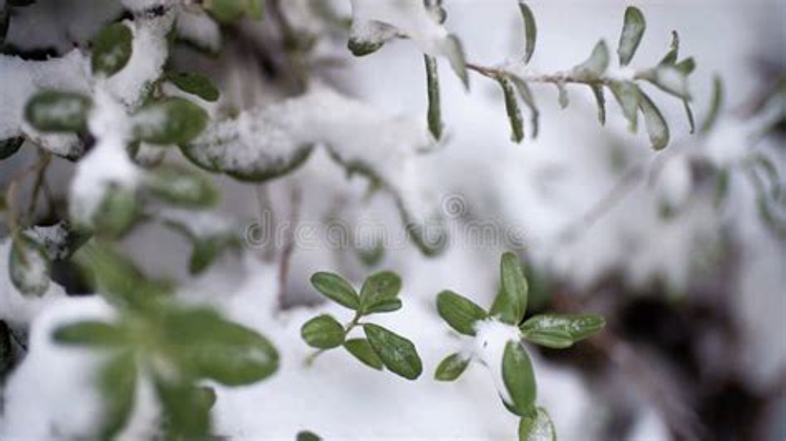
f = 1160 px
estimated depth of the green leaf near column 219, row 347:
192 millimeters
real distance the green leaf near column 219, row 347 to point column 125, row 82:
82 millimeters
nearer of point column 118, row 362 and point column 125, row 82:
point column 118, row 362
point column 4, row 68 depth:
261 millimeters
